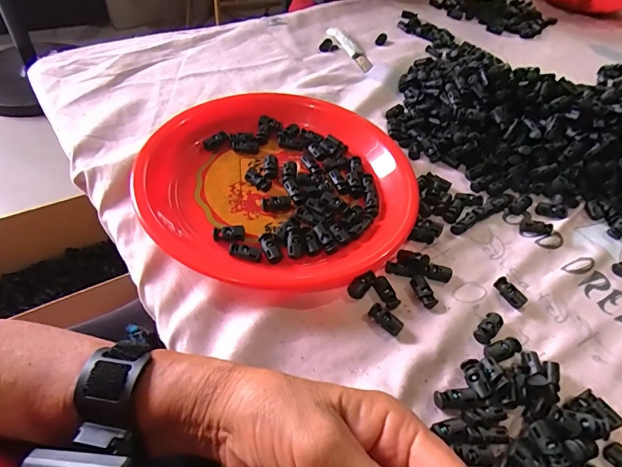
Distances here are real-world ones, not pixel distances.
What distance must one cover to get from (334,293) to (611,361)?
21.6cm

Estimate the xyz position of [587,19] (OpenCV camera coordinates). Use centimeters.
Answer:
(50.4, -39.0, 77.4)

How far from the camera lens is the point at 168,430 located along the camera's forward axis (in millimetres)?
223

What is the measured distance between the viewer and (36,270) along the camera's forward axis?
784 mm

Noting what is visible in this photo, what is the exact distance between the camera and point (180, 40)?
1.841ft

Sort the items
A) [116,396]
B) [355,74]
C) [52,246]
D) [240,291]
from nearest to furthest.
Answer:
[116,396] → [240,291] → [355,74] → [52,246]

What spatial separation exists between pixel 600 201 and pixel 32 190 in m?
1.41

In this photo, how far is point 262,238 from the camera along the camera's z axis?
1.151ft

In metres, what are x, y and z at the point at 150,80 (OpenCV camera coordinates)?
(-0.198, -0.188, 0.501)

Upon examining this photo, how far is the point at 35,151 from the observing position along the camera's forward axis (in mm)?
1156

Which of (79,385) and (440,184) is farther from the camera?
(440,184)

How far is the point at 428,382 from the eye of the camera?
298 millimetres

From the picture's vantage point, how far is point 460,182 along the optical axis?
439 mm

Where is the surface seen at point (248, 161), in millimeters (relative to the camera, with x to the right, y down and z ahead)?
(-64, -73, 420)

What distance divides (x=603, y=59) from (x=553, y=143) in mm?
347

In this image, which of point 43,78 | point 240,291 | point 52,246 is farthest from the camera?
point 52,246

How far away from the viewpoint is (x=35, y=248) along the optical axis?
79.8 centimetres

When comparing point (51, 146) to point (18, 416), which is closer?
point (18, 416)

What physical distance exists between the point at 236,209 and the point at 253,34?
1.123 ft

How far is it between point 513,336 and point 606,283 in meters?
0.12

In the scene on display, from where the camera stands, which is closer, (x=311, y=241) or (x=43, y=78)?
(x=311, y=241)

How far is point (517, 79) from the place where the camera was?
0.48m

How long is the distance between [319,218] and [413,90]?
257 mm
